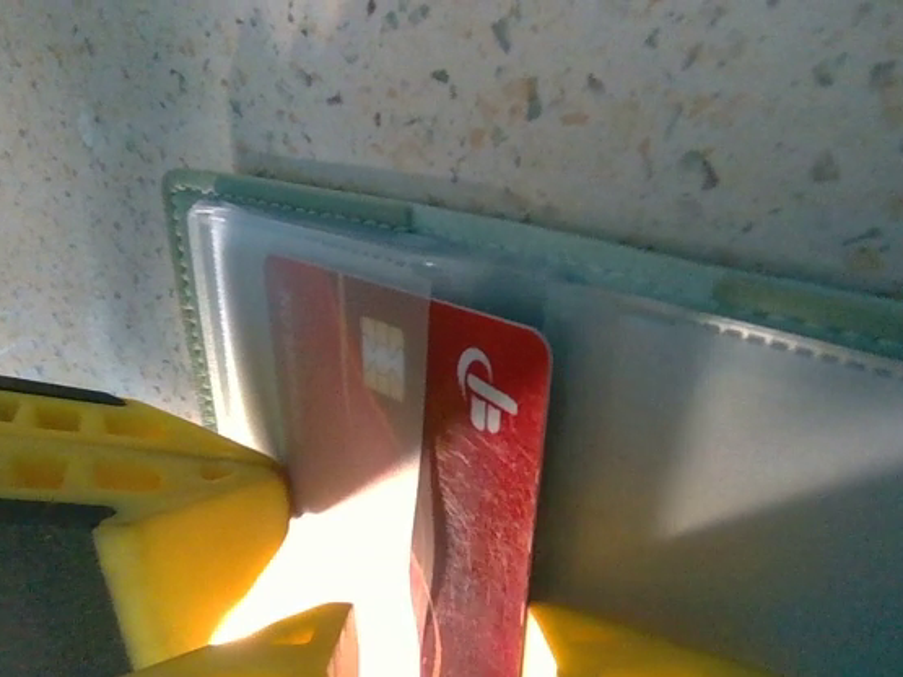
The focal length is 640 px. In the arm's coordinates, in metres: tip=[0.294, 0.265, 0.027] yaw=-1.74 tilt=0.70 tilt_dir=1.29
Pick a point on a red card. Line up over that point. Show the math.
Red card: at (484, 539)
Going straight down, the gripper lands at: (476, 600)
Error right in the picture ≈ 0.001 m
Error up in the picture ≈ 0.012 m
Picture right, in the arm's axes = (cos(yaw), sin(yaw)) = (cos(-1.74), sin(-1.74)) = (-0.168, -0.986)
Picture up, in the arm's axes = (-sin(yaw), cos(yaw)) = (0.986, -0.168)
Move = error right × picture right + error up × picture up = 0.001 × (-0.168, -0.986) + 0.012 × (0.986, -0.168) = (0.012, -0.003) m
Goal = tip + move = (0.294, 0.265) + (0.012, -0.003) = (0.306, 0.262) m
Length of the move = √(0.012² + (-0.003)²) = 0.012 m
Lined up before the move (within 0.02 m)? 0.012 < 0.02, so yes
